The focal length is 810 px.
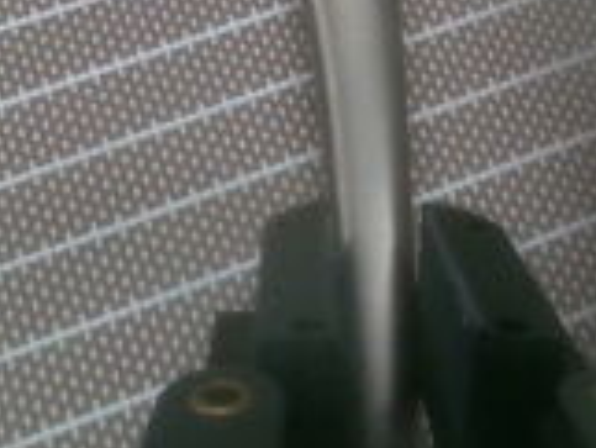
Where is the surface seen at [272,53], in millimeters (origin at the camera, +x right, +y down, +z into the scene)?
(-4, -27, 127)

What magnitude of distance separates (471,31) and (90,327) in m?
0.075

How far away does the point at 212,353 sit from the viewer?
0.281 feet

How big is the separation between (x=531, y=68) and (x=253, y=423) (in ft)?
0.278

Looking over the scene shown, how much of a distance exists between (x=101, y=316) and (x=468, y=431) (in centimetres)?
6.2

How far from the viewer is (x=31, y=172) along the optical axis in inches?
4.83

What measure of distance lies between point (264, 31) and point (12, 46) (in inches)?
1.57

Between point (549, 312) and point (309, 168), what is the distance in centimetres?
4.9

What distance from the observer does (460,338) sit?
7.8 centimetres

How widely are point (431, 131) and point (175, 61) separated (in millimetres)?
42

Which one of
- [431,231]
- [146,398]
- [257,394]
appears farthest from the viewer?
[146,398]

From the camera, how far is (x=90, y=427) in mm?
114

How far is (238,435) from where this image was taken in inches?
2.58

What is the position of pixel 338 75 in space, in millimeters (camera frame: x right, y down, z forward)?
(6, -20, 110)

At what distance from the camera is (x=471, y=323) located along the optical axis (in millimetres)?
76

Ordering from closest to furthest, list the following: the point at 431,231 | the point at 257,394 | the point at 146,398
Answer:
the point at 257,394, the point at 431,231, the point at 146,398

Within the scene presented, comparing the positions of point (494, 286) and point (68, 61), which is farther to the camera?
point (68, 61)

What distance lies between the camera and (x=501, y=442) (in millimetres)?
76

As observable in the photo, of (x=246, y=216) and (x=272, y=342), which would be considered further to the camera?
(x=246, y=216)

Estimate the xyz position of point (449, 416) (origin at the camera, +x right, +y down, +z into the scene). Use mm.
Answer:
(16, 20, 82)

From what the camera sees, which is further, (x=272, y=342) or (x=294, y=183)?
(x=294, y=183)

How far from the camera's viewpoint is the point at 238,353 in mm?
84

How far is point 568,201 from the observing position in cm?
12.4
